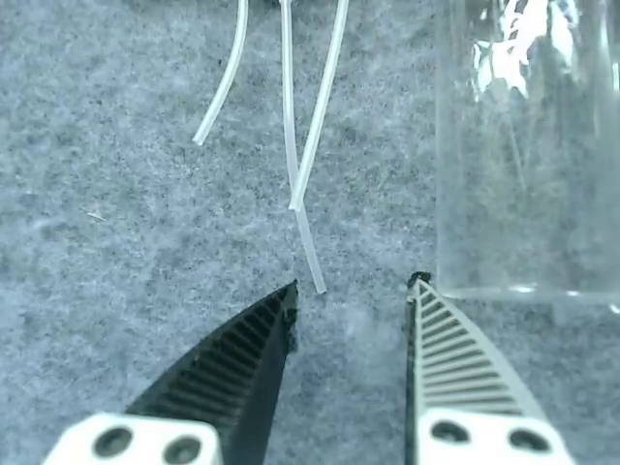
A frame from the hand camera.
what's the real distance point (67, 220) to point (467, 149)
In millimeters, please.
129
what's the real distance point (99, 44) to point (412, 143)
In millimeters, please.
108
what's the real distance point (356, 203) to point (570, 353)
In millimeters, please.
75
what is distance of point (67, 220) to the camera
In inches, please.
6
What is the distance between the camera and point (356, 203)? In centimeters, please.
13
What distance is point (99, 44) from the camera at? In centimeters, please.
15
